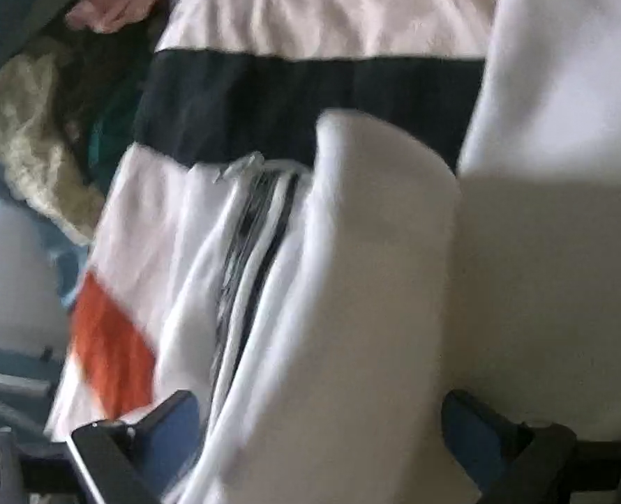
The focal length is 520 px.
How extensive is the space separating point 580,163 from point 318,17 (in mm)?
198

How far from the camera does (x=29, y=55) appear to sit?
1.089 metres

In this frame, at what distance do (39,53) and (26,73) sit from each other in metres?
0.057

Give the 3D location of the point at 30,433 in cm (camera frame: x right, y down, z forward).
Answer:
(-84.4, 53.1, 133.8)

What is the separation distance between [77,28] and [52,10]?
13.8 cm

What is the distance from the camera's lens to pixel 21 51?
1111mm

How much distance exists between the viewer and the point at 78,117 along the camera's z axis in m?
1.018

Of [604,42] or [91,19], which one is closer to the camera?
[604,42]

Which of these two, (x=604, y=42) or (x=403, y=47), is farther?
(x=403, y=47)

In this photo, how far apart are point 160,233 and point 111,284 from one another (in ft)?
0.265

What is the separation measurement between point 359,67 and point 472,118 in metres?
0.095

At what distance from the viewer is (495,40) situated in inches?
6.42

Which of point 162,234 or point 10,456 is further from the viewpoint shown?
point 162,234

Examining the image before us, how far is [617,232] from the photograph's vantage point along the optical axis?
0.394 feet

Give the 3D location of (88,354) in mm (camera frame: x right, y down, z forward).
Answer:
(-199, 89, 431)

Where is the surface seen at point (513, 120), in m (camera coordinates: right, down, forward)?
(0.063, -0.042, 0.151)

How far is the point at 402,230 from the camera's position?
0.414 ft

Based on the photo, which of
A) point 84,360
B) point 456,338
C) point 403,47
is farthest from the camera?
point 84,360

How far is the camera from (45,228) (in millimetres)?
1317

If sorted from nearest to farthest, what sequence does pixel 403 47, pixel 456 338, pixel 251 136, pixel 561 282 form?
pixel 561 282, pixel 456 338, pixel 403 47, pixel 251 136

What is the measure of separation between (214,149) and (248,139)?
1.38 inches

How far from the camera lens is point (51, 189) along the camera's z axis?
3.418 feet

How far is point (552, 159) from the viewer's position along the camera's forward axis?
0.459 ft
